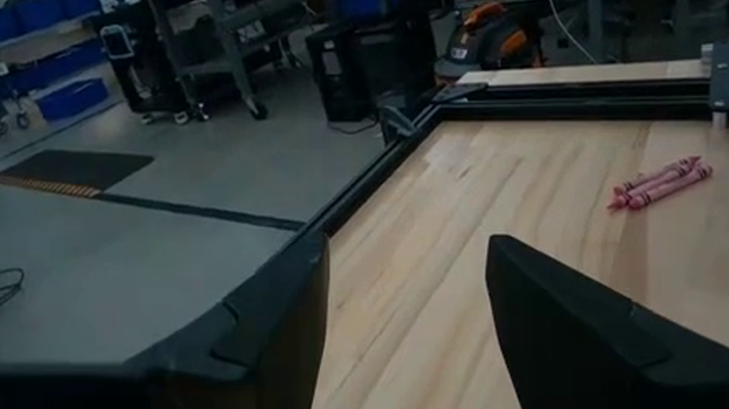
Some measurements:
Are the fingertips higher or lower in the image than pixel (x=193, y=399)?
higher
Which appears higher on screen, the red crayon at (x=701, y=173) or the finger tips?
the red crayon at (x=701, y=173)
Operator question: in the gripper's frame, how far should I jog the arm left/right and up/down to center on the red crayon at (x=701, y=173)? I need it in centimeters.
27.9 right and 10.5 down
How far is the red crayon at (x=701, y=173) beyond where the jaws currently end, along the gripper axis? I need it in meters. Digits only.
0.335
